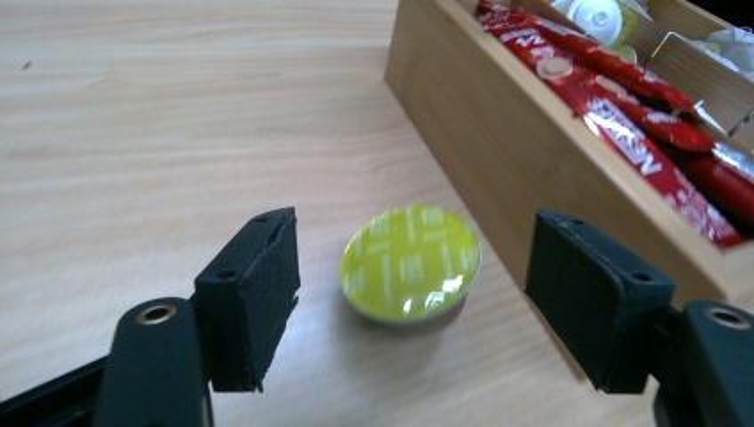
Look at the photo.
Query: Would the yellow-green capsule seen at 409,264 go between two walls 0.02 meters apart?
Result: no
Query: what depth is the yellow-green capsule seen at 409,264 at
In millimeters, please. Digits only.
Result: 141
